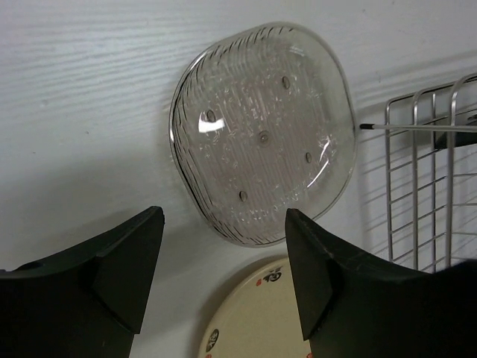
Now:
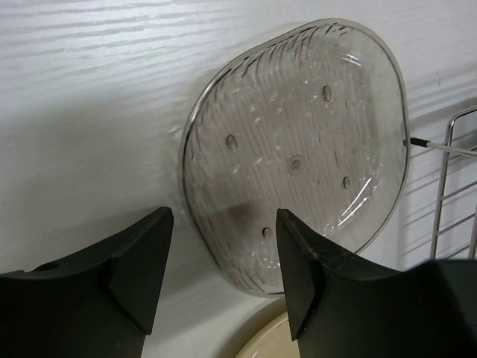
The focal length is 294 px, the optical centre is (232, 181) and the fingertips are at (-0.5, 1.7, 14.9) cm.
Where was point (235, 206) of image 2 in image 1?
[216, 169]
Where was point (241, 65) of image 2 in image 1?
[214, 53]
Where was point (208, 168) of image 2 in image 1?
[192, 135]
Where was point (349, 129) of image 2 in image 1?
[307, 113]
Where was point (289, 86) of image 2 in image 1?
[255, 75]
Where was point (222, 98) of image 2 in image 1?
[202, 80]
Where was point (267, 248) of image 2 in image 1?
[245, 210]
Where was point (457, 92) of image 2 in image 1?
[396, 89]
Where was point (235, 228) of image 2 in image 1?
[217, 188]
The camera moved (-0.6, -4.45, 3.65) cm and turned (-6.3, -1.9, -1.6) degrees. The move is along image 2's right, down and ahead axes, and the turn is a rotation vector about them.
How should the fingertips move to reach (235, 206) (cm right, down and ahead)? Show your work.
Same point in image 1: (216, 169)
Lens distortion: small
With the camera's turn undone = (216, 169) rotated by (6.3, 1.9, 1.6) degrees = (226, 136)
Disparity in y = 136 - 206 = -70 px
Pixels from centre = 136 - 181 = -45 px
Depth = (focal length · move down - pixels from centre · move ahead) / disparity = (294 · (-4.45) - (-45) · 3.65) / (-70) = (-1308.3 - (-164.25)) / (-70) = -1144.05 / (-70) = 16.3 cm
Right of the camera = (x - centre x) · depth / focal length = (235 - 232) · 16.3 / 294 = 0.2 cm
Down from the camera = (y - centre y) · depth / focal length = (206 - 181) · 16.3 / 294 = 1.4 cm
Offset = (right, down, depth) - fingertips = (0.2, 1.4, 16.3) - (-0.5, 1.7, 14.9) = (0.7, -0.3, 1.4) cm
Between the fingers? maybe
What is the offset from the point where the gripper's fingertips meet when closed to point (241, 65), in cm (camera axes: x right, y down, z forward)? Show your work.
Same point in image 1: (214, 53)
Lens distortion: small
With the camera's turn undone = (214, 53) rotated by (6.3, 1.9, 1.6) degrees = (227, 12)
Disparity in y = 12 - 65 = -53 px
Pixels from centre = 12 - 181 = -169 px
Depth = (focal length · move down - pixels from centre · move ahead) / disparity = (294 · (-4.45) - (-169) · 3.65) / (-53) = (-1308.3 - (-616.85)) / (-53) = -691.45 / (-53) = 13.0 cm
Right of the camera = (x - centre x) · depth / focal length = (241 - 232) · 13.0 / 294 = 0.4 cm
Down from the camera = (y - centre y) · depth / focal length = (65 - 181) · 13.0 / 294 = -5.1 cm
Offset = (right, down, depth) - fingertips = (0.4, -5.1, 13.0) - (-0.5, 1.7, 14.9) = (0.9, -6.8, -1.9) cm
Between the fingers? no
